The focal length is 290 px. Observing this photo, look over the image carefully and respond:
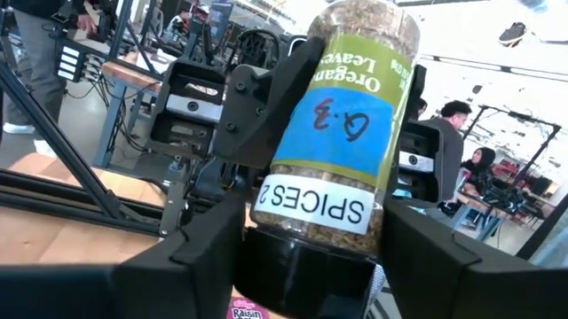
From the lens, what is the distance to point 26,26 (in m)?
1.556

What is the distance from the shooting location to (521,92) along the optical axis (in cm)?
353.4

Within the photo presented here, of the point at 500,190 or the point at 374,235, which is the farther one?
the point at 500,190

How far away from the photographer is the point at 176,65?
173mm

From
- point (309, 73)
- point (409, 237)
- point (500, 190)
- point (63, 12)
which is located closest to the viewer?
point (409, 237)

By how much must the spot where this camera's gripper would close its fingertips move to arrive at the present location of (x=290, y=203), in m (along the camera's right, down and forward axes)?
(-0.008, -0.005, -0.025)

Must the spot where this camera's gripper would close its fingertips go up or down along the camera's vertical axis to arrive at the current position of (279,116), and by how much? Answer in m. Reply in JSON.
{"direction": "up", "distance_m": 0.036}

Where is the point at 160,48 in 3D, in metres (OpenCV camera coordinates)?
(-1.000, -0.895, 2.343)

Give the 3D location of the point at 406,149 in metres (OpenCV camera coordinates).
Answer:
(0.086, -0.006, 0.200)

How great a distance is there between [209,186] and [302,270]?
1.505 feet

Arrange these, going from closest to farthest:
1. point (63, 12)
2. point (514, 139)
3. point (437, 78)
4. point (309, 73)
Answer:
1. point (309, 73)
2. point (63, 12)
3. point (514, 139)
4. point (437, 78)

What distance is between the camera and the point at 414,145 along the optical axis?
20.2cm

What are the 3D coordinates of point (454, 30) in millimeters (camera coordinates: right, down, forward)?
(2440, -1803, 4045)

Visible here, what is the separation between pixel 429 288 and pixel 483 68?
4.813m

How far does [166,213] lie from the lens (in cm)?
58.2

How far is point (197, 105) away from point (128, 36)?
190.0cm

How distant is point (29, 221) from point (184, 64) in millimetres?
473

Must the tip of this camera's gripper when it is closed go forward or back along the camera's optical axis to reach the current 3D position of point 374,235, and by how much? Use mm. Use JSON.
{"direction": "back", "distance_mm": 24}

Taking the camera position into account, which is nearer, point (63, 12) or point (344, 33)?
point (344, 33)

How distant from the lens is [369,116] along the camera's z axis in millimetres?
85

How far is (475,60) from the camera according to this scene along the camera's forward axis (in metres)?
3.930

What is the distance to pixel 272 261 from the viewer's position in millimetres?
81

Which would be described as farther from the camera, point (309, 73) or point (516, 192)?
point (516, 192)

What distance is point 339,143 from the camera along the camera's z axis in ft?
0.273

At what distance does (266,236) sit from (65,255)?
0.491 metres

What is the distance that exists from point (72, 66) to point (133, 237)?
4.949 feet

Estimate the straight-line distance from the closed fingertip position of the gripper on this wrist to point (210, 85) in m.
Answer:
0.113
